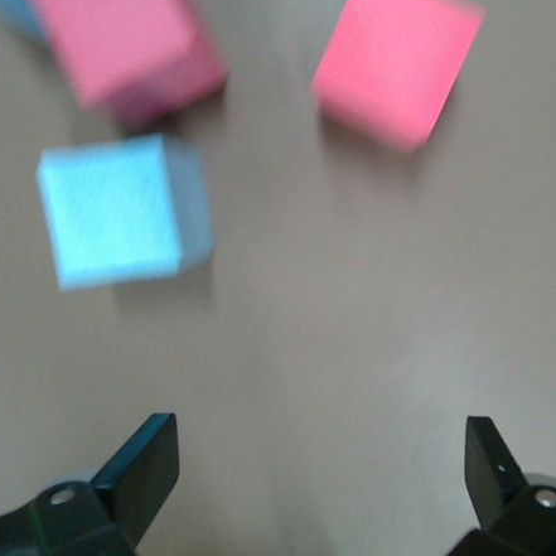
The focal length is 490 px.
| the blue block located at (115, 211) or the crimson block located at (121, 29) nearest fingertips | the blue block |
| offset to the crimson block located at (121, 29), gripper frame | left by 9.7 centimeters; up by 16.3 centimeters; forward by 7.5 centimeters |
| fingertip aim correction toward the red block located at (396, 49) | right by 3.1 centimeters; up by 15.4 centimeters |
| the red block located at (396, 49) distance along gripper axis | 7.6 centimeters |
